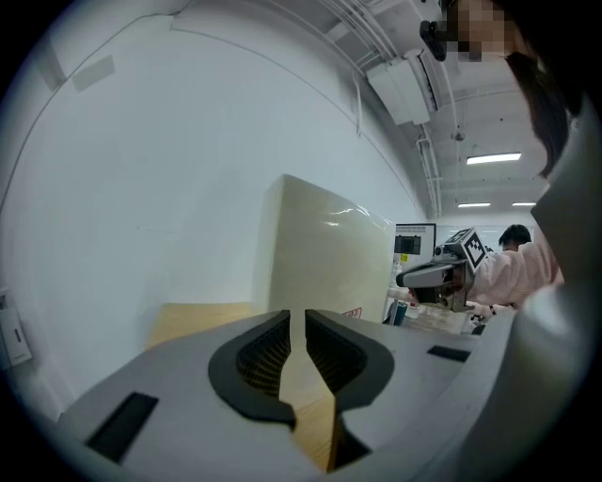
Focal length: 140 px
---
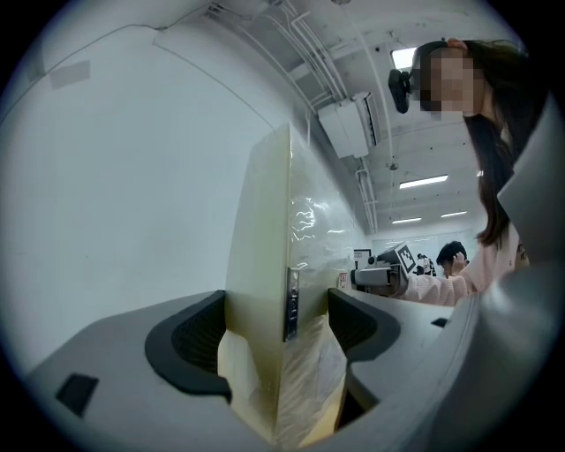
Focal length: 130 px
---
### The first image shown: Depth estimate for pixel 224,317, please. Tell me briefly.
It's 400 mm away.

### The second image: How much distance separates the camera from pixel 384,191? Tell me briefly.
I'd say 3904 mm.

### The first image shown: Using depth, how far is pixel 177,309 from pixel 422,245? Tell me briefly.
Best guess: 1406 mm.

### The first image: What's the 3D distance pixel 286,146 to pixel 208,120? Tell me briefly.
381 mm

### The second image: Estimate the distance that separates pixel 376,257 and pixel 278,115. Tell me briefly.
roughly 1436 mm

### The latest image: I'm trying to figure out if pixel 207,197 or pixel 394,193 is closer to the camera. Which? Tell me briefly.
The closer one is pixel 207,197.

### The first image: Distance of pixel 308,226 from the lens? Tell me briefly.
The camera is 135 mm from pixel 308,226.

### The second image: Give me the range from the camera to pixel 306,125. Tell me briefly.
Estimated at 1623 mm.

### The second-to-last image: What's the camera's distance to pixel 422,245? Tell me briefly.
About 863 mm from the camera.

